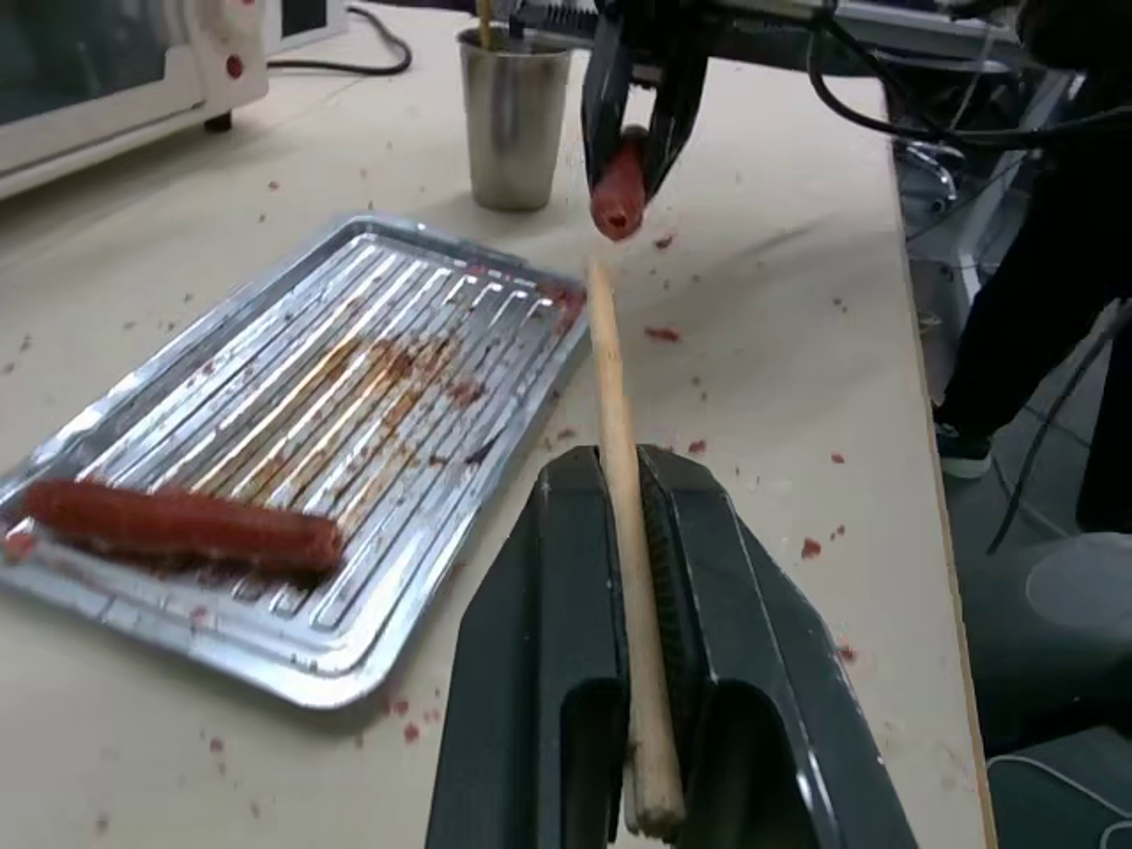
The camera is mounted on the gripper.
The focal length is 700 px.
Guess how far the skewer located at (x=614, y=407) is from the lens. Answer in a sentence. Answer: From the viewpoint of this photo, the skewer located at (x=614, y=407) is 4.0 inches away.
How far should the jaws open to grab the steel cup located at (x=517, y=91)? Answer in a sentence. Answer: A grasp on the steel cup located at (x=517, y=91) requires a jaw opening of about 2.0 inches.
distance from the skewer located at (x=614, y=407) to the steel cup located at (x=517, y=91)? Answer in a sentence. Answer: In the real scene, the skewer located at (x=614, y=407) and the steel cup located at (x=517, y=91) are separated by 12.0 inches, point to point.
